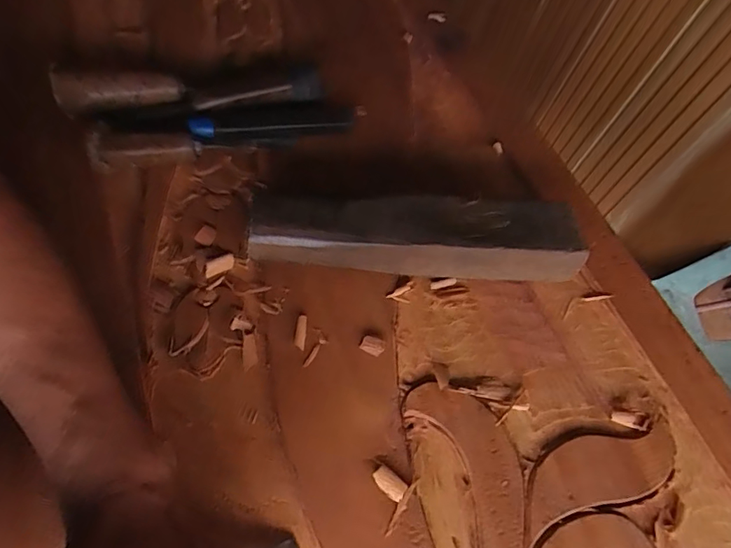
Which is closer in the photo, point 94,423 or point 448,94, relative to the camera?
point 94,423

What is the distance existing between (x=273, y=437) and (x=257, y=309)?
99 mm

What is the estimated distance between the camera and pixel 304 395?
353 mm

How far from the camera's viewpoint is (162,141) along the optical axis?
0.424 metres

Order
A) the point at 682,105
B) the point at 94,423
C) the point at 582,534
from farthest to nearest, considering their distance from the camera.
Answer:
the point at 682,105 → the point at 582,534 → the point at 94,423

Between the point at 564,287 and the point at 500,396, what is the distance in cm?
11.6

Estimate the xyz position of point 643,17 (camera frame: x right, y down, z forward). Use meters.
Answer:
(0.567, -0.523, 0.990)

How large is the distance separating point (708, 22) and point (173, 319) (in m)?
0.992

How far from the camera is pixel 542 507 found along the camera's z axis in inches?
12.70

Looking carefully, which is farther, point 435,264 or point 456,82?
point 456,82

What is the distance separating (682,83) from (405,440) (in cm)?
94.2

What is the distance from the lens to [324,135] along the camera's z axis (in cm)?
47.0

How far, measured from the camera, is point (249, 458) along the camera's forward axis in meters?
0.336

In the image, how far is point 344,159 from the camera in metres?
0.479

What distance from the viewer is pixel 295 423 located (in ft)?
1.136

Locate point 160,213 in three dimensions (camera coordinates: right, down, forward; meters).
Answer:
(-0.178, -0.053, 0.429)

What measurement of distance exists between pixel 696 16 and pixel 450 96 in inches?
26.71

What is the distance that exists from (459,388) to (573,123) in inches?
43.97

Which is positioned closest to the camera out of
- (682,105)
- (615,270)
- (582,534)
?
(582,534)

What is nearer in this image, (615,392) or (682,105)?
(615,392)

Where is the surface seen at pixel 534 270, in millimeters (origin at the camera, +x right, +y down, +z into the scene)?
(137, -3, 393)

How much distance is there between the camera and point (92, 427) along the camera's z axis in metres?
0.281

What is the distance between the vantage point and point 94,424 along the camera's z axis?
28.3 centimetres
